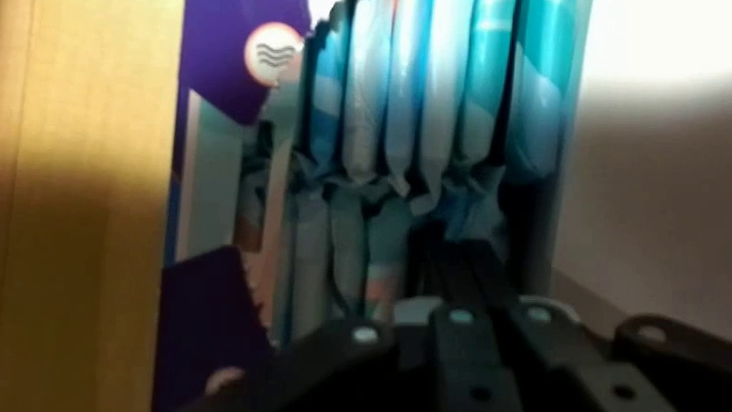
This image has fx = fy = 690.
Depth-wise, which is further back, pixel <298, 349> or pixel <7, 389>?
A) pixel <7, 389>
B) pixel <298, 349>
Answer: A) pixel <7, 389>
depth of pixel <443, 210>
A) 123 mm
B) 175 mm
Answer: B) 175 mm
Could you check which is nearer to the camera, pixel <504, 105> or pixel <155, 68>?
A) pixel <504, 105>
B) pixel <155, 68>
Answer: A) pixel <504, 105>
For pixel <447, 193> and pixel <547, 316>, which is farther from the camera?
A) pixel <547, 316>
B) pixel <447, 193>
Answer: B) pixel <447, 193>
